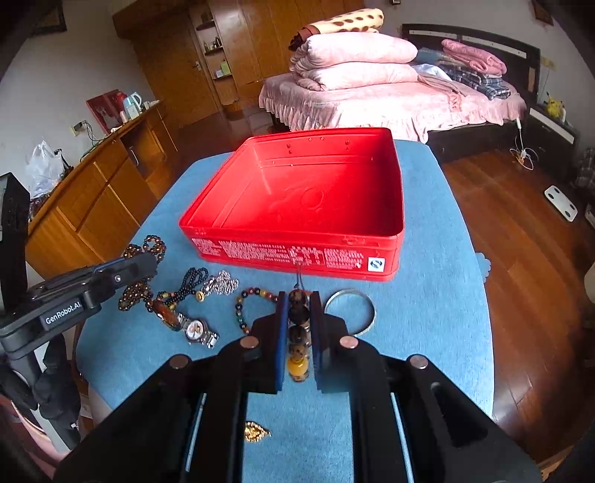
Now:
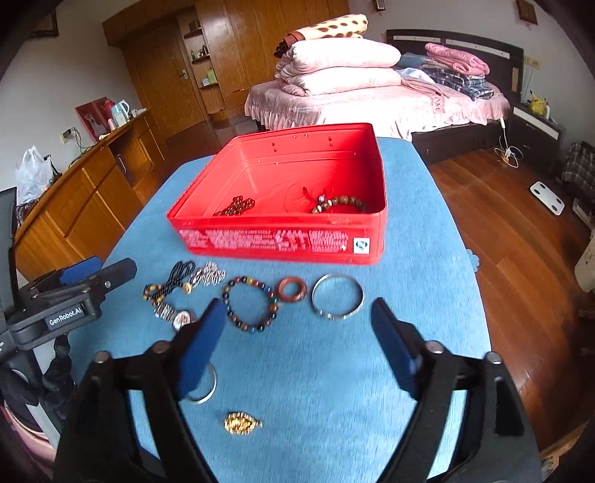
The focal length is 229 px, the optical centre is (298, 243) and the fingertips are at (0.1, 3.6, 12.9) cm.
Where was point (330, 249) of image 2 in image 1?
[345, 266]
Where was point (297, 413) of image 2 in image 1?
[304, 425]
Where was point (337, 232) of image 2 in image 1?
[352, 251]
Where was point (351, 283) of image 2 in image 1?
[364, 301]
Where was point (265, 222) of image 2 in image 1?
[280, 237]
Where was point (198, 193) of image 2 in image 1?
[211, 197]
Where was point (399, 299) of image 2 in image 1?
[410, 318]
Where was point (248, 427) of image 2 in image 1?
[257, 436]
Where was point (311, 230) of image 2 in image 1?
[326, 248]
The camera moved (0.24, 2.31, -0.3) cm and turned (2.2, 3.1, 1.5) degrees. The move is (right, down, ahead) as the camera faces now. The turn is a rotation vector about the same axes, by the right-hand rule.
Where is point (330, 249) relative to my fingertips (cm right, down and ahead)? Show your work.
Match in image 1: (345, 266)
Lens distortion: small
Without the rotation = (345, 266) rotated by (-2.2, -3.1, -1.5) degrees = (333, 274)
Shift in y = 274 − 249 = 25 px
Pixels from centre = 274 − 243 = 31 px
Depth = (focal length × move down − pixels from centre × move ahead) ÷ shift = (229 × 2.31 − 31 × (-0.3)) ÷ 25 = (528.99 − (-9.3)) ÷ 25 = 538.29 ÷ 25 = 21.5 cm
Right of the camera = (x − centre x) × depth ÷ focal length = (330 − 298) × 21.5 ÷ 229 = 3.0 cm
Down from the camera = (y − centre y) × depth ÷ focal length = (249 − 243) × 21.5 ÷ 229 = 0.6 cm
Offset = (right, down, depth) − fingertips = (3.0, 0.6, 21.5) − (0.1, 3.6, 12.9) = (2.9, -3.0, 8.6) cm
Between the fingers? no
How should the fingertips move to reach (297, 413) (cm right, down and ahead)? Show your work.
Match in image 1: (304, 425)
Lens distortion: too large to triangulate
Estimated depth ≈ 14.3 cm
Right of the camera ≈ -0.1 cm
Down from the camera ≈ 13.4 cm
Offset = (right, down, depth) − fingertips = (-0.1, 13.4, 14.3) − (0.1, 3.6, 12.9) = (-0.2, 9.8, 1.4) cm
Between the fingers? no
